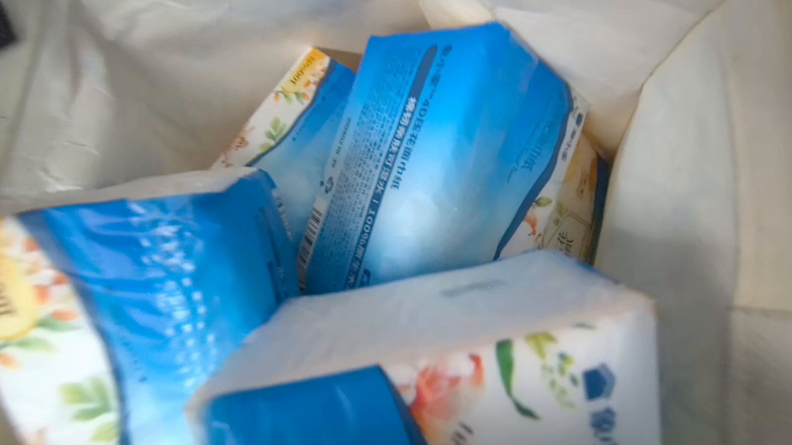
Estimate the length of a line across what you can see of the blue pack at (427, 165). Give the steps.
Real span: about 10.1 cm
Edge pixels: (337, 136), (557, 208)
Apparent span = sqrt((557 - 337)^2 + (208 - 136)^2) = 231 px
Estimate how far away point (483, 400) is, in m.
0.077
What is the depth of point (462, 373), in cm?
7.7
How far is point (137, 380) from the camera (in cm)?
11.2
